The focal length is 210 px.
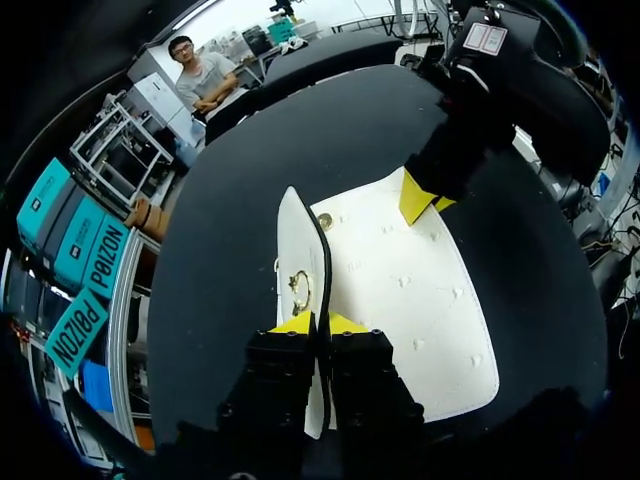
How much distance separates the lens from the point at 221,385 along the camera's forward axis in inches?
7.49

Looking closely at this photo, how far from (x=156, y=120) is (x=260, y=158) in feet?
14.092

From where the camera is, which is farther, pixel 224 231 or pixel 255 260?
pixel 224 231

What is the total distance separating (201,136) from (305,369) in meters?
5.060

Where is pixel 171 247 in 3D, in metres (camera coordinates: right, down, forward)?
(-0.323, 0.020, 0.381)

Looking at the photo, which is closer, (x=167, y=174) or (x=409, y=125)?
(x=409, y=125)

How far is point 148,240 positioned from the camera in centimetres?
75.2

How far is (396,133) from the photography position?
0.907 ft

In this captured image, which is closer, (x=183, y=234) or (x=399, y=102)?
(x=399, y=102)

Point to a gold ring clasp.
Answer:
(299, 290)

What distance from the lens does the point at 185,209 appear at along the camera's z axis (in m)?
0.433

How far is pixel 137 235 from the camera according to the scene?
26.94 inches

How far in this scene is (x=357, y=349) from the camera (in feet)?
0.252

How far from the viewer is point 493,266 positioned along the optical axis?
0.482 feet

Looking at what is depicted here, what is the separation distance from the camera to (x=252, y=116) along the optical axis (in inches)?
22.48

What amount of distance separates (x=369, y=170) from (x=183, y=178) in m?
3.860

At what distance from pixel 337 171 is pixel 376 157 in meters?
0.058

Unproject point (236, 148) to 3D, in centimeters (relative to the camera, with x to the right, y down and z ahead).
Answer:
(-21.1, -22.7, 47.4)
